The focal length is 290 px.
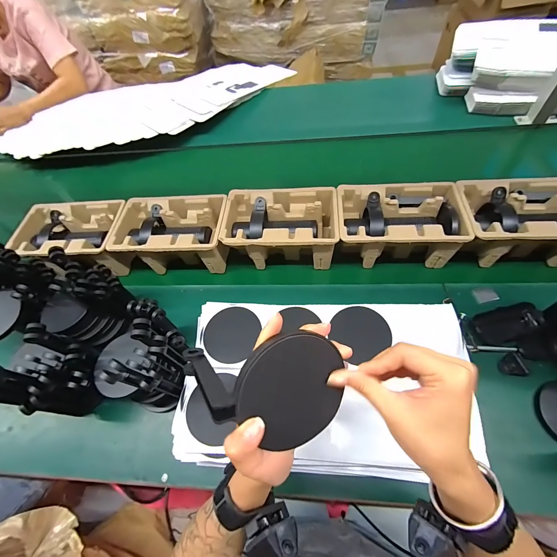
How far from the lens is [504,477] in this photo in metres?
0.41

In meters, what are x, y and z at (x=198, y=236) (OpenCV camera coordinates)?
(-0.162, -0.085, 0.576)

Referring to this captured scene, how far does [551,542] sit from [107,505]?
4.047 feet

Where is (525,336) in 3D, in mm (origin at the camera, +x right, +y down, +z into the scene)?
(415, 98, 480)

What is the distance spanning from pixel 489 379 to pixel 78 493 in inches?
49.84

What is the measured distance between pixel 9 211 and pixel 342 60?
1.86 m

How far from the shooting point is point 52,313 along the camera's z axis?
529 millimetres

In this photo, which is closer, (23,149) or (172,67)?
(23,149)

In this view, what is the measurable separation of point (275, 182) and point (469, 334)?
0.75 meters

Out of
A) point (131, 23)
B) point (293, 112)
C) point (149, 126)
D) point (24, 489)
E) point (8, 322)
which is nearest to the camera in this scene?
point (8, 322)

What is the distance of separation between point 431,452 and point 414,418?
25mm

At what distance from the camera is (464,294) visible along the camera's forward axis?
1.749 ft

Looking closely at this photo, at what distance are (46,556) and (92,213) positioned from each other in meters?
0.78

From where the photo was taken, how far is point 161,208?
61.4 centimetres

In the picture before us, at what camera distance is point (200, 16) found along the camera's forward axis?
1.61 meters

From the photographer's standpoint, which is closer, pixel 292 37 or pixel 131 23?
pixel 131 23

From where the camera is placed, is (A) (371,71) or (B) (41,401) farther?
(A) (371,71)

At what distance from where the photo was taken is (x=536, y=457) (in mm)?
392

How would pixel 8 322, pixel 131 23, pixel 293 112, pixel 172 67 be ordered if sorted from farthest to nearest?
pixel 172 67 → pixel 131 23 → pixel 293 112 → pixel 8 322

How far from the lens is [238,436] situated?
0.697 ft

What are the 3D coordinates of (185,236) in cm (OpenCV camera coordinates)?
(-17.9, -8.1, 55.1)

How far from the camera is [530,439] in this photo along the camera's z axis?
404 millimetres

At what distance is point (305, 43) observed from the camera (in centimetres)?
164.2
